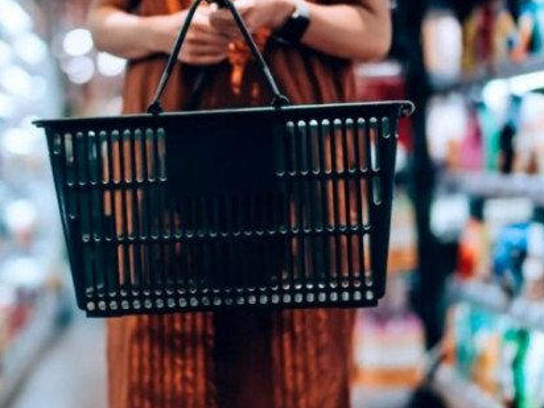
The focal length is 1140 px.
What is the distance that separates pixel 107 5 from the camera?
5.74 ft

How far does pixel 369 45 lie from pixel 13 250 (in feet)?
18.9

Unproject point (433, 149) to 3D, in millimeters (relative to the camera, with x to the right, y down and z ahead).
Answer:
(696, -233, 4920)

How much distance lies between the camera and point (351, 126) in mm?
1301

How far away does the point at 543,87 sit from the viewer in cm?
386

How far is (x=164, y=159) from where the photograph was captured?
52.3 inches

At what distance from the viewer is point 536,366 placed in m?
3.38

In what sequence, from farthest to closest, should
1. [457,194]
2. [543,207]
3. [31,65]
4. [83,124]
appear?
[31,65], [457,194], [543,207], [83,124]

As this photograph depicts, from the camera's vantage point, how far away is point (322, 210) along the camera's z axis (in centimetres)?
132

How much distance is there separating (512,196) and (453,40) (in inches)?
50.0

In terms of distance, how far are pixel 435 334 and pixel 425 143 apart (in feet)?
2.56

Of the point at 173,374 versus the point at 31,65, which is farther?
the point at 31,65

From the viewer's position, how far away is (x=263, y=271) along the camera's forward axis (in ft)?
4.37

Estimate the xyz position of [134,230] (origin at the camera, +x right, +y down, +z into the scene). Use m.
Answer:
(-0.16, 0.03, 1.32)

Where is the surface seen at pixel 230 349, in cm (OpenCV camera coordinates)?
(-6, 20, 161)

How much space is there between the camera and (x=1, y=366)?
523 centimetres

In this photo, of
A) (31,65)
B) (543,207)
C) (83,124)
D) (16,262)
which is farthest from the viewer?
(31,65)

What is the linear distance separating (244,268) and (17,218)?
630 cm

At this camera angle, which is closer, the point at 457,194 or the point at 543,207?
the point at 543,207

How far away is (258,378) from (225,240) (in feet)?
1.13

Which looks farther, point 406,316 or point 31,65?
point 31,65

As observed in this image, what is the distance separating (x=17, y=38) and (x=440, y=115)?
167 inches

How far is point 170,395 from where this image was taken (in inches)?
63.4
